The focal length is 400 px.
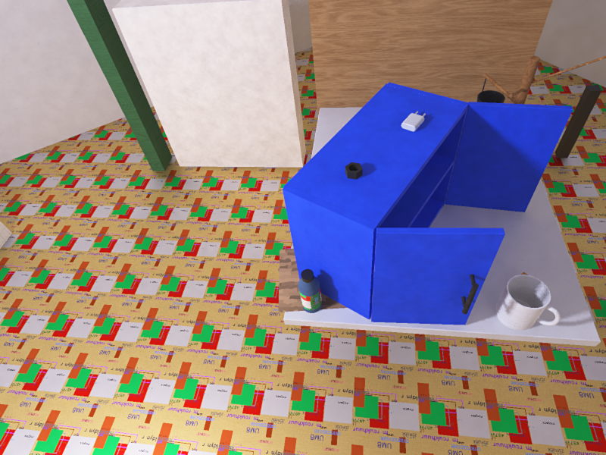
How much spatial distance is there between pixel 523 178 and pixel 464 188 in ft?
0.485

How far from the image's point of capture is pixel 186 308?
1.848m

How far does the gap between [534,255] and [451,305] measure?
0.349 metres

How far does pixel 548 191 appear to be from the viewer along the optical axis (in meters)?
2.090

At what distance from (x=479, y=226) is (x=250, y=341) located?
1040 mm

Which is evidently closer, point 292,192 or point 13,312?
point 292,192

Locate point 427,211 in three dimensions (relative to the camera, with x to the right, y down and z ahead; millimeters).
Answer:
(368, -46, 1187)

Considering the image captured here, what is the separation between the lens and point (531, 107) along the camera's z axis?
92.8 centimetres

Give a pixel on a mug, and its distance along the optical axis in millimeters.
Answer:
(527, 296), 968 millimeters

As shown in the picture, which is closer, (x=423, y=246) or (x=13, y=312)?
(x=423, y=246)

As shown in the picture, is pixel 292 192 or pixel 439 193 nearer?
pixel 292 192

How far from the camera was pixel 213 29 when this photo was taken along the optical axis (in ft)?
6.006

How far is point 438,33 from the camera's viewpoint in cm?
134.8

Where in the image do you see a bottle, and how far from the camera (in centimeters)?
(310, 292), 95.2 centimeters

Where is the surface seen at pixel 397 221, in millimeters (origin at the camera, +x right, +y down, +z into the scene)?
(225, -15, 961)

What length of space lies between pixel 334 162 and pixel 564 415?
4.216 ft

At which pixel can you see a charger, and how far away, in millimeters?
[413, 121], 911 millimeters

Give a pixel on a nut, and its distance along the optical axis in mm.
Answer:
[354, 167], 842 mm

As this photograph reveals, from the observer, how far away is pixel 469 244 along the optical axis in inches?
28.87

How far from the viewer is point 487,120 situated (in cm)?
97.6

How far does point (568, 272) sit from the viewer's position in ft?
3.376
